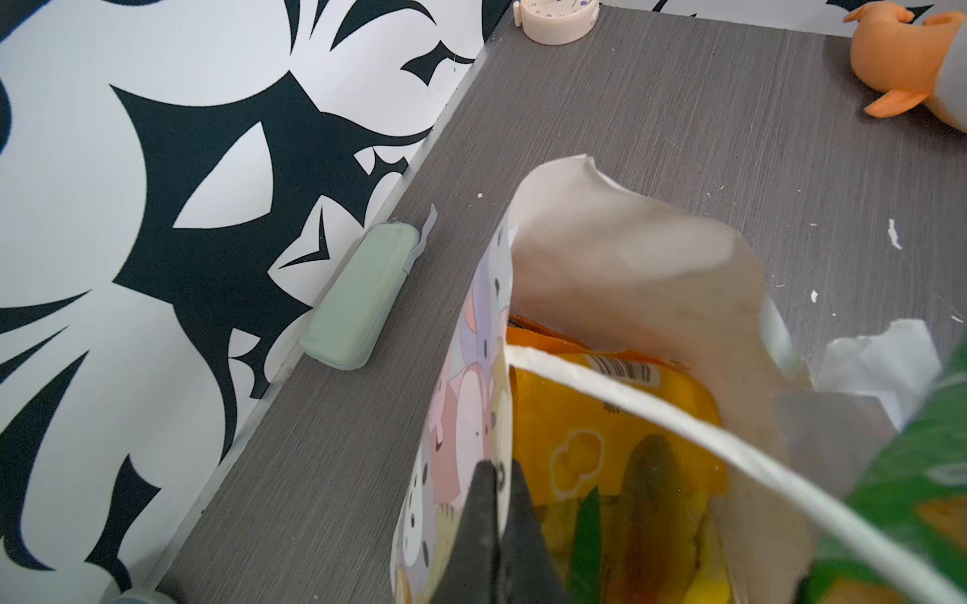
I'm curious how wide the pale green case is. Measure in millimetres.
72 millimeters
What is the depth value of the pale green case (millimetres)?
374 millimeters
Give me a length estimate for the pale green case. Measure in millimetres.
172 millimeters
